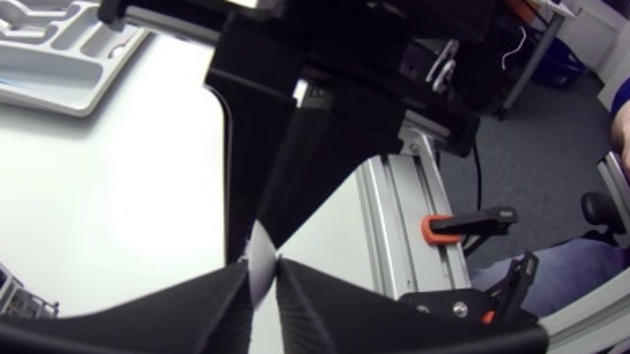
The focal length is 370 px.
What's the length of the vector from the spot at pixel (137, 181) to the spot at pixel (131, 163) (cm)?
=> 2.6
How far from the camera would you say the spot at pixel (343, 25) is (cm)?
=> 11.5
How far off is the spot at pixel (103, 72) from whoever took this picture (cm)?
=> 38.4
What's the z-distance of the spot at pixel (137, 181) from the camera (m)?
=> 0.345
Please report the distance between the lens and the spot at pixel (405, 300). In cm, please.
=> 28.6
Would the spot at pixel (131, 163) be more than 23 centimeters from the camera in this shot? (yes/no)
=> Yes
